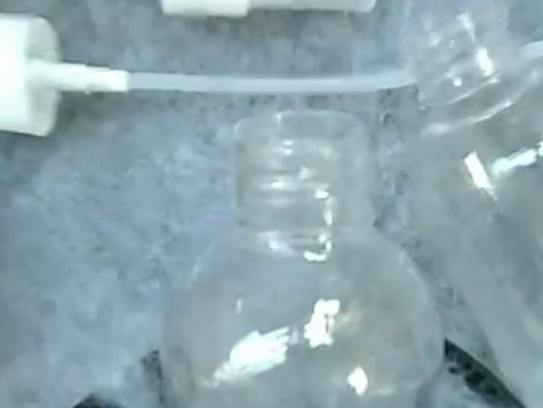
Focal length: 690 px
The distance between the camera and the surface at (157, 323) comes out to 17.3 centimetres.
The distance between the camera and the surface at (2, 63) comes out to 13.1 centimetres.
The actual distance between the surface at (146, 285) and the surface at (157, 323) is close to 1.1 centimetres.
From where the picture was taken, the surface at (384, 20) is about 14.7 centimetres away.
